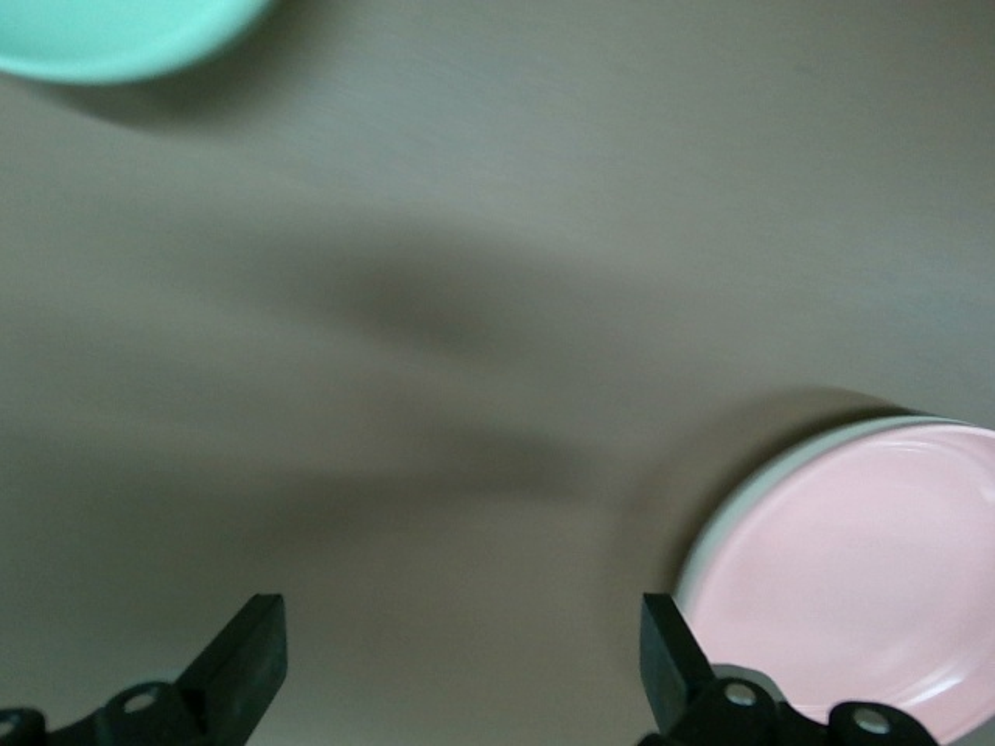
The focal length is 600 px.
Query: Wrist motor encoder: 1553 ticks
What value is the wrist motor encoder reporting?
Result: The wrist motor encoder reads 1553 ticks.
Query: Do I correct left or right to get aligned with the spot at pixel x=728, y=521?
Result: Right
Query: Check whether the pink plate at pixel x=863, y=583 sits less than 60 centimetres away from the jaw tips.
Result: Yes
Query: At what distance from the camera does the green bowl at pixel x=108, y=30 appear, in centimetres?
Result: 19.0 centimetres
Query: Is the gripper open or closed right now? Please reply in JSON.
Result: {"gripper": "open"}
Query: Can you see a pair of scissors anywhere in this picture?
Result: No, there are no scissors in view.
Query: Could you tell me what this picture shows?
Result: Two black gripper fingers reach over a plain greyish surface with soft shadows, with a round pink dish on top of a pale one at the lower right and part of a mint-green dish at the top left.
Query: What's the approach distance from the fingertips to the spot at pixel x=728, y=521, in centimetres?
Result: 12.1 centimetres
